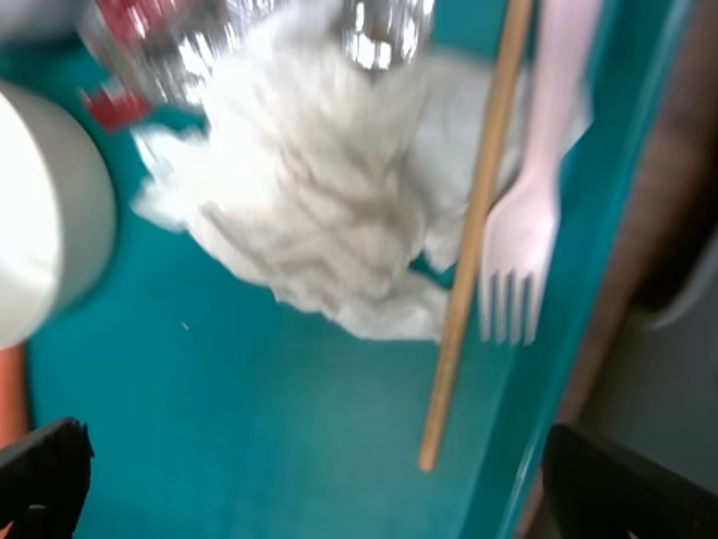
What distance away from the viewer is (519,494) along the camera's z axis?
193 mm

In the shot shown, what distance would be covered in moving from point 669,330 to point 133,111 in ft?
0.716

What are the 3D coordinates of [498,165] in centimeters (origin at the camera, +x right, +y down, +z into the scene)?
(4.8, -3.6, 17.3)

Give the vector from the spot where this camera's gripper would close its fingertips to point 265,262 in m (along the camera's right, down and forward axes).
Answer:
(-0.025, -0.037, 0.076)

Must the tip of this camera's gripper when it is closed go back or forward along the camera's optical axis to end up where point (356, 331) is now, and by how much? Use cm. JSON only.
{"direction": "forward", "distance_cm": 9.3}

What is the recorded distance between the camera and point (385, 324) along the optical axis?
0.610 ft

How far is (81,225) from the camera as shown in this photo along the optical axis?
0.182 metres

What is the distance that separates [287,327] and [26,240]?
141mm

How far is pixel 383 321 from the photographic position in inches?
7.22

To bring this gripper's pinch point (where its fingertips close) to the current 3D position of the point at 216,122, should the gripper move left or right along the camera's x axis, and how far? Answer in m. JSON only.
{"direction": "left", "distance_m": 0.039}

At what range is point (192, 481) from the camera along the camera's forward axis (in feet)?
0.804

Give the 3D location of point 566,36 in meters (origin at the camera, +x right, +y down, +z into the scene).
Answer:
(0.065, -0.073, 0.158)

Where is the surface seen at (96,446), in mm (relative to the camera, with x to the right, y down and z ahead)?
(-145, 98, 255)

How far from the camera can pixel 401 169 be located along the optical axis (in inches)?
6.64

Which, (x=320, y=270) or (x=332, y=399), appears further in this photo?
(x=332, y=399)

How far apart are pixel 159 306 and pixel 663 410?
0.208 meters

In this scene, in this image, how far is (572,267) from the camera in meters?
0.173

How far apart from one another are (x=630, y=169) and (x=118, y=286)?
215 millimetres

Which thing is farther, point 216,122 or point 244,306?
point 244,306

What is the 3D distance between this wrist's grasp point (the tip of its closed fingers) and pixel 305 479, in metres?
0.150

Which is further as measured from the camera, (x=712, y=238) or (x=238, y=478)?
(x=238, y=478)

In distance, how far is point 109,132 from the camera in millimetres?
205

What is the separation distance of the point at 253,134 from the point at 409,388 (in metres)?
0.119

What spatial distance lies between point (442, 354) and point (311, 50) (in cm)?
12.0

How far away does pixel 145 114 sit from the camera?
0.196 metres

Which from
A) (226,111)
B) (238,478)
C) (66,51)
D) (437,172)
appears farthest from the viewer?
(238,478)

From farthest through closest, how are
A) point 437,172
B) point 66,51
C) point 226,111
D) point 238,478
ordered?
point 238,478, point 66,51, point 437,172, point 226,111
